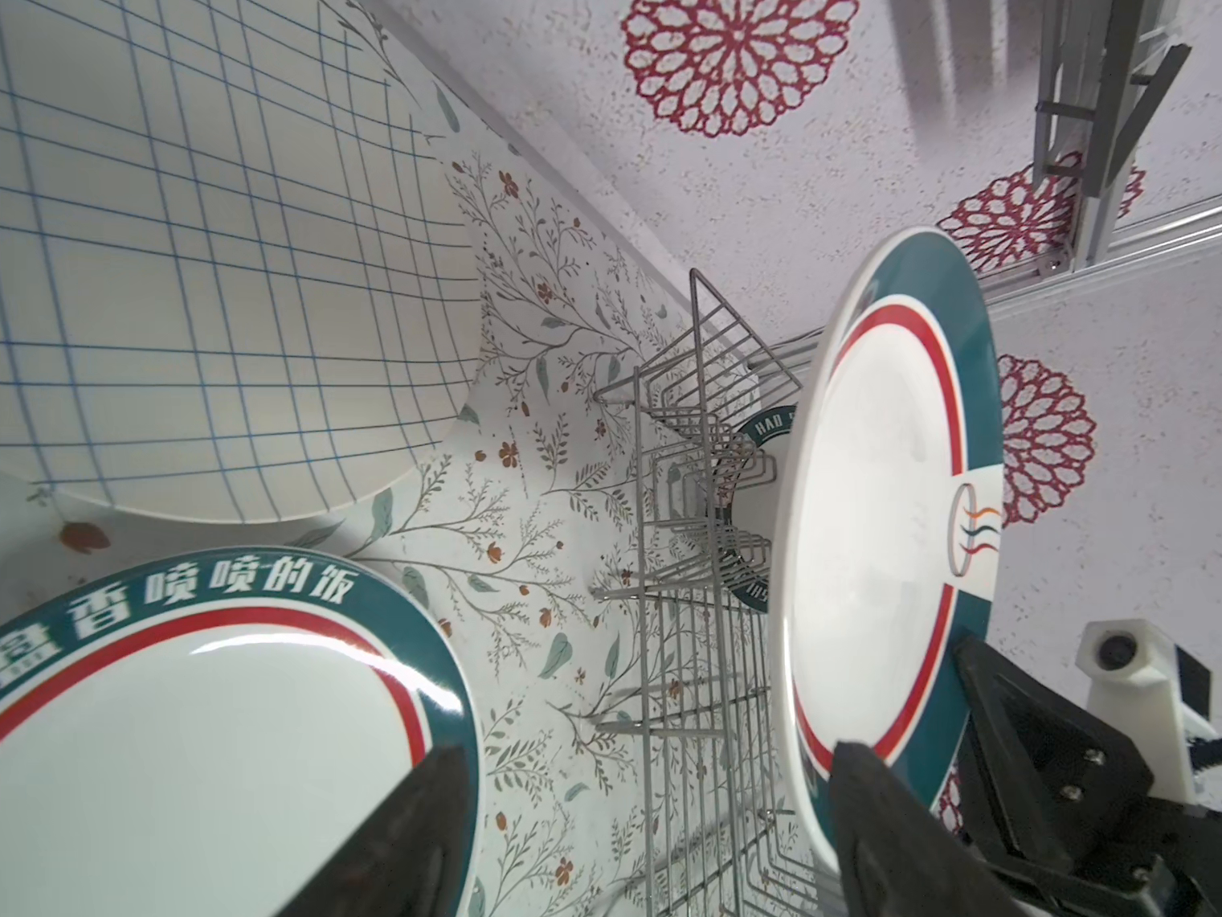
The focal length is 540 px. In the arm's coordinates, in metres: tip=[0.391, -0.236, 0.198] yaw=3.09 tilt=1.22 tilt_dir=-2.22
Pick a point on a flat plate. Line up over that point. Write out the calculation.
Flat plate: pixel (174, 781)
Spot straight below the gripper: (206, 747)
Gap right in the image ≈ -0.007 m
Gap up in the image ≈ -0.009 m
Image right, in the arm's axes = (cos(yaw), sin(yaw)) = (cos(3.09), sin(3.09)) = (-0.999, 0.052)
Image up, in the arm's axes = (-sin(yaw), cos(yaw)) = (-0.052, -0.999)
Move = gap right * image right + gap up * image up = -0.007 * (-0.999, 0.052) + (-0.009) * (-0.052, -0.999) = (0.007, 0.009) m
Target = tip + move = (0.391, -0.236) + (0.007, 0.009) = (0.398, -0.227) m
Length of the move = sqrt(0.007^2 + 0.009^2) = 0.011 m
Lined up before the move (within 0.02 m)? 0.011 < 0.02, so yes
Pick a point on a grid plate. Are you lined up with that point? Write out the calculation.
Grid plate: pixel (174, 237)
Spot straight below the gripper: (206, 747)
Gap right in the image ≈ -0.061 m
Gap up in the image ≈ 0.168 m
Image right, in the arm's axes = (cos(yaw), sin(yaw)) = (cos(3.09), sin(3.09)) = (-0.999, 0.052)
Image up, in the arm's axes = (-sin(yaw), cos(yaw)) = (-0.052, -0.999)
Move = gap right * image right + gap up * image up = -0.061 * (-0.999, 0.052) + 0.168 * (-0.052, -0.999) = (0.052, -0.171) m
Target = tip + move = (0.391, -0.236) + (0.052, -0.171) = (0.443, -0.407) m
Length of the move = sqrt(0.052^2 + (-0.171)^2) = 0.179 m
Lined up (within 0.02 m)? 0.179 >= 0.02, so no
